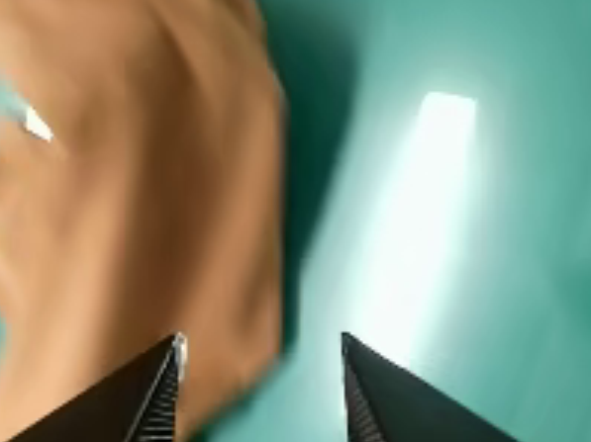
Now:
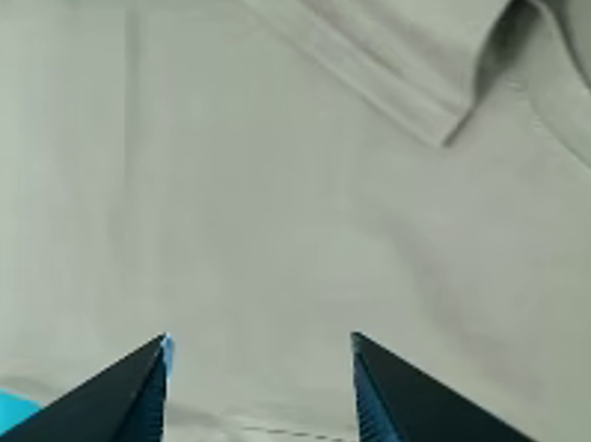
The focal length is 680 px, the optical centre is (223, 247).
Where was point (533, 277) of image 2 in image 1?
out of view
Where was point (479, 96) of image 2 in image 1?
out of view
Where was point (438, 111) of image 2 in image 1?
out of view
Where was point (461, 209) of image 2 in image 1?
out of view
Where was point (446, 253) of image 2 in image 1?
out of view
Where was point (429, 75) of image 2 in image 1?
out of view
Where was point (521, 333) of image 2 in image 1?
out of view
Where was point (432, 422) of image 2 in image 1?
on the gripper
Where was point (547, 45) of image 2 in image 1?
out of view
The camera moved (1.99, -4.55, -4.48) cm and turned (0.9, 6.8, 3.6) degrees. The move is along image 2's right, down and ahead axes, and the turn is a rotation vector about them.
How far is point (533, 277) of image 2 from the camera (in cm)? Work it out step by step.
In image 1: out of view, so can't triangulate
Depth ≈ 32.1 cm
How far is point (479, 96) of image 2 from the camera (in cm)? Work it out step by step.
In image 1: out of view, so can't triangulate
Depth ≈ 32.4 cm
